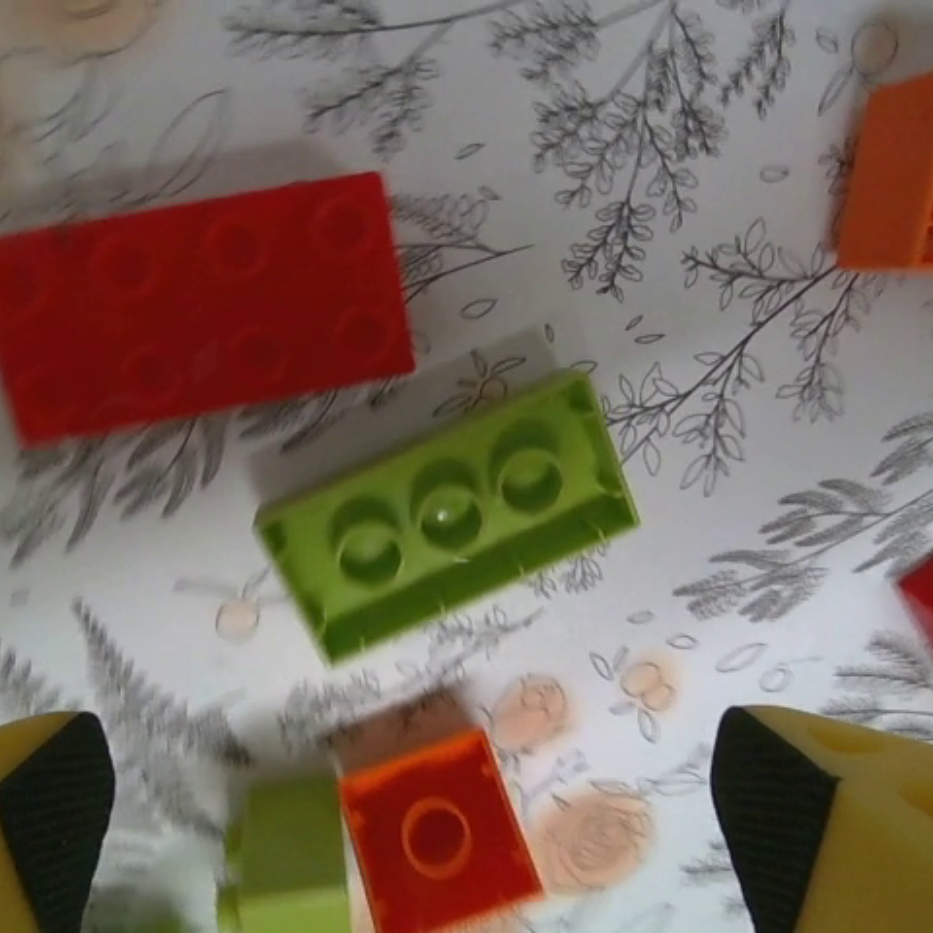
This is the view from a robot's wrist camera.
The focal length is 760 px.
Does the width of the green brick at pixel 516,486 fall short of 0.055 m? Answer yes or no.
yes
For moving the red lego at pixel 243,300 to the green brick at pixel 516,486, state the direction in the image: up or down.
down
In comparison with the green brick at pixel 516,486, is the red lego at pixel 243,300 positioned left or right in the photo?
left
